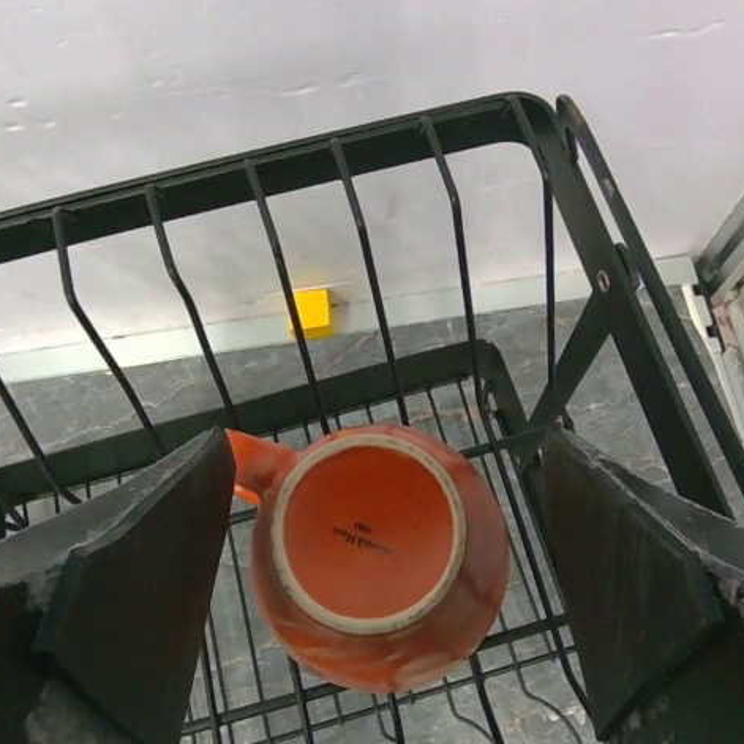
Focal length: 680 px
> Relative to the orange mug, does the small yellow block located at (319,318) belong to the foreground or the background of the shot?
the background
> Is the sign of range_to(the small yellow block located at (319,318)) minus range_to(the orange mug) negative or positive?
positive
